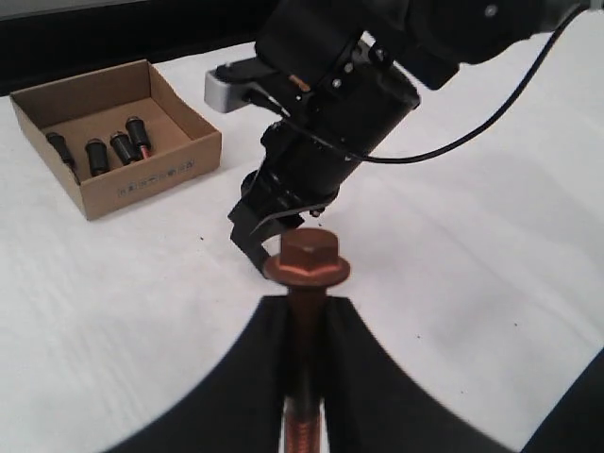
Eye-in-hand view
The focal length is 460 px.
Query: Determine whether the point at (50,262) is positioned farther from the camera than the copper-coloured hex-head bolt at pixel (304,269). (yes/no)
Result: Yes.
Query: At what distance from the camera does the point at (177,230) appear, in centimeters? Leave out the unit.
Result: 51.7
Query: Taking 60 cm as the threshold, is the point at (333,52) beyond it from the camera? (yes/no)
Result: No.
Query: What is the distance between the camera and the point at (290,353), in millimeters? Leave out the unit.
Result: 108
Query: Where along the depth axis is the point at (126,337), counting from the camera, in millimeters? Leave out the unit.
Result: 419
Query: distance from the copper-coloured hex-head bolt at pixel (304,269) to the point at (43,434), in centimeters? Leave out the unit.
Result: 35.0
